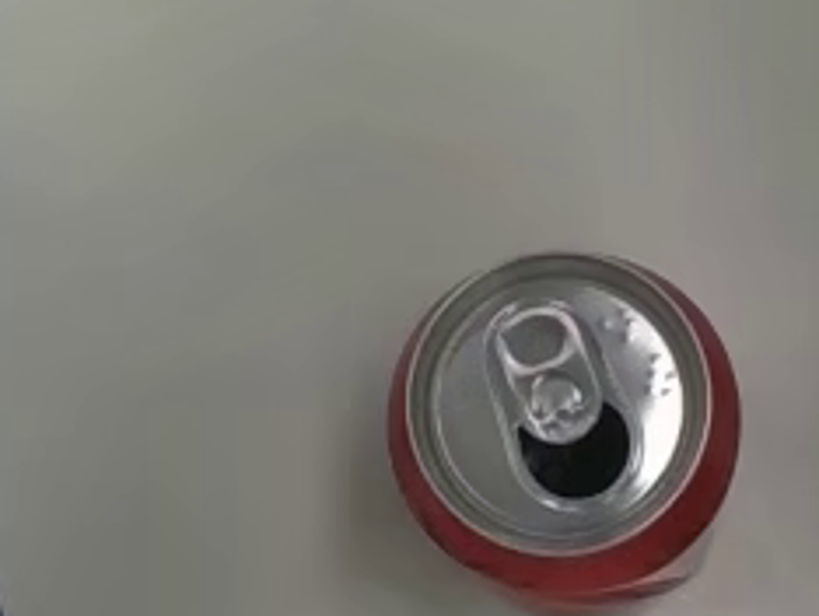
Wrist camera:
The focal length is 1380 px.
Question: How wide is the can located at (568, 439), so I know how far to open the claw?
[A] 6.4 cm
[B] 3.2 cm
[C] 26.4 cm
[D] 13.0 cm
Answer: [A] 6.4 cm

Question: Estimate the distance from the camera to the can located at (568, 439).
[A] 14.7 cm
[B] 40.6 cm
[C] 24.5 cm
Answer: [C] 24.5 cm

